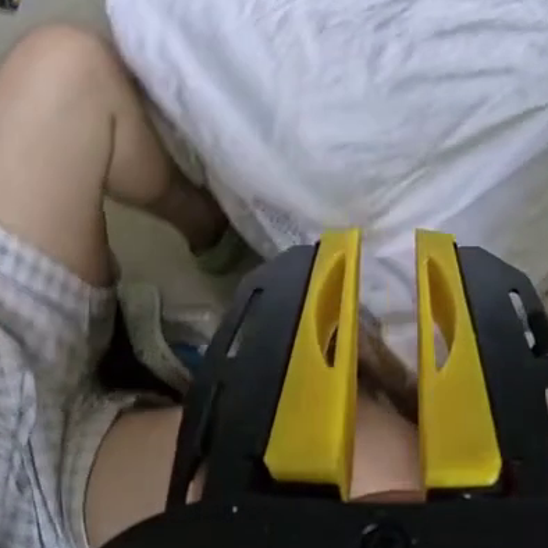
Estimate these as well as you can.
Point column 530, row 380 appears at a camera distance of 6 centimeters.
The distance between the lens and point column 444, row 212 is 24 centimeters.
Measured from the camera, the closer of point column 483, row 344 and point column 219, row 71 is point column 483, row 344.
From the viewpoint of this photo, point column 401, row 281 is 25 centimeters away.
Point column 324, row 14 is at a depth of 27 centimeters.
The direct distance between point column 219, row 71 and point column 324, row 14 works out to 10 centimeters.
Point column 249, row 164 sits 29 centimeters from the camera.
